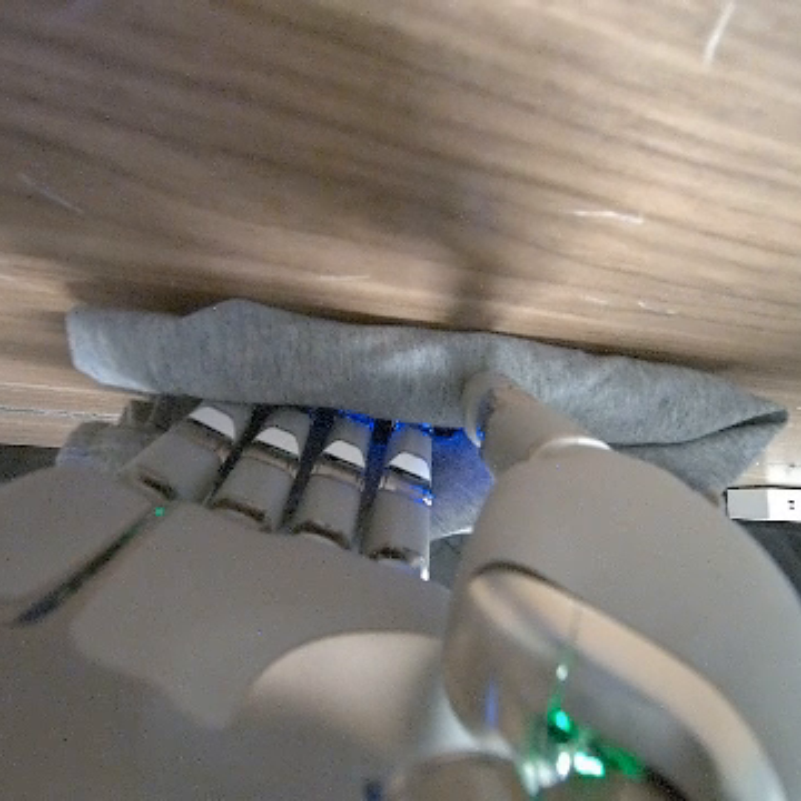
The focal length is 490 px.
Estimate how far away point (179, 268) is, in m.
0.12
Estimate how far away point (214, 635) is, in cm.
6.1
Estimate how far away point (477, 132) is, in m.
0.07
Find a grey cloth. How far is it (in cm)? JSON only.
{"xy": [243, 352], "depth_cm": 12.3}
